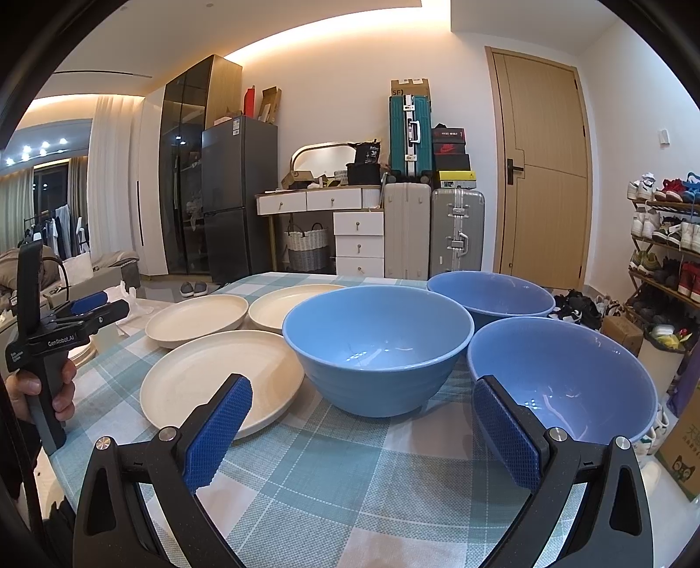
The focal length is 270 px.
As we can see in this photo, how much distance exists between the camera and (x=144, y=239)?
8.774 ft

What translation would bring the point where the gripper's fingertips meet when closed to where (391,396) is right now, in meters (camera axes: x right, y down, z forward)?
(0.022, 0.039, 0.074)

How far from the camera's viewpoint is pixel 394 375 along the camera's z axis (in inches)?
7.24

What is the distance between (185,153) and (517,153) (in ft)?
12.238

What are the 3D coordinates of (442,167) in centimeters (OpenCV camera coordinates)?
(61.0, -103.6, 181.7)

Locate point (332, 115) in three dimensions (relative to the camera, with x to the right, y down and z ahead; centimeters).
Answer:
(-31.8, -191.0, 224.9)

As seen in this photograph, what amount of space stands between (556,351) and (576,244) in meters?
2.725

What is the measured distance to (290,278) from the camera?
2.509 feet

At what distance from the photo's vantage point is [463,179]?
1775 millimetres

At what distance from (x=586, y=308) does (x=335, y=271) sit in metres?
2.088

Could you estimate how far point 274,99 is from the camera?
2161mm

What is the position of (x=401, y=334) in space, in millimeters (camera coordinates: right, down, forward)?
(48, 41, 331)

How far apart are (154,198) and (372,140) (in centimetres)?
286.8

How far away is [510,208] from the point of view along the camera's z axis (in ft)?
6.971

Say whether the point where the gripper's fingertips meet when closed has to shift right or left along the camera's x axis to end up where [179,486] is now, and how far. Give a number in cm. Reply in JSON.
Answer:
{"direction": "left", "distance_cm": 4.5}

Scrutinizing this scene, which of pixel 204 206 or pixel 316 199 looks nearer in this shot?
pixel 316 199

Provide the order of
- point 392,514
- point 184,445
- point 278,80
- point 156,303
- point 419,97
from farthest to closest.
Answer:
point 278,80, point 419,97, point 156,303, point 392,514, point 184,445

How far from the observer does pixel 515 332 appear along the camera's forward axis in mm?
247

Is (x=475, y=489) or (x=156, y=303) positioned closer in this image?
(x=475, y=489)

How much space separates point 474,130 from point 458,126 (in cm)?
15.4

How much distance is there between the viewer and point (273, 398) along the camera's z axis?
269mm

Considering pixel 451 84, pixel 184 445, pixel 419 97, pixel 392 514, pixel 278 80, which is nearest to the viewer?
pixel 184 445

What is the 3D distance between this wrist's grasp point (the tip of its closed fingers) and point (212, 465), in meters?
0.083

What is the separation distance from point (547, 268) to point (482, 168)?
1.159m

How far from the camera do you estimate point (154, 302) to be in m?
0.860

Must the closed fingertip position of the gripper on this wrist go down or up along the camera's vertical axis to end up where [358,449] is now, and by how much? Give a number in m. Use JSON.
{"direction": "down", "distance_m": 0.099}

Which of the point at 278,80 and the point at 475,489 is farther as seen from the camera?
the point at 278,80
